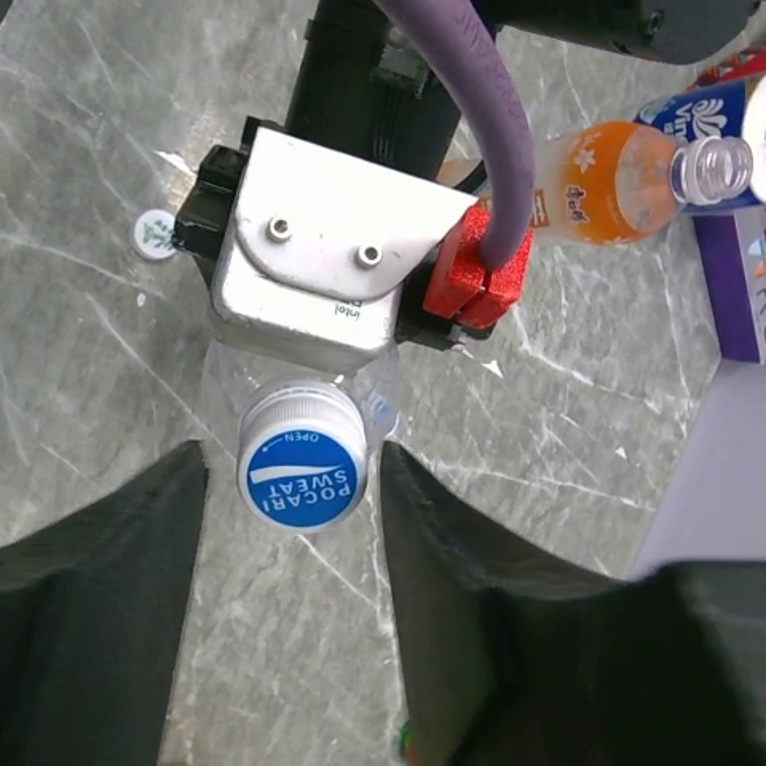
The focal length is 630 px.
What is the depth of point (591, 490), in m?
0.607
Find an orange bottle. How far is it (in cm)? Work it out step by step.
Position in the image: (613, 179)
Edge pixels: (642, 125), (642, 238)
Size in pixels = 238 - 125 = 113 px
Actual size ≈ 5.6 cm
Distance = focal length × actual size / size in pixels = 630 × 5.6 / 113 = 31.2 cm
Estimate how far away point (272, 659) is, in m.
0.472
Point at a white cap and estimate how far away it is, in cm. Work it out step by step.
Position in the image: (302, 458)
Edge pixels: (303, 380), (303, 532)
Size in pixels = 532 - 380 = 152 px
Actual size ≈ 3.5 cm
Distance = focal length × actual size / size in pixels = 630 × 3.5 / 152 = 14.5 cm
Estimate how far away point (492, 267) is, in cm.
11.9
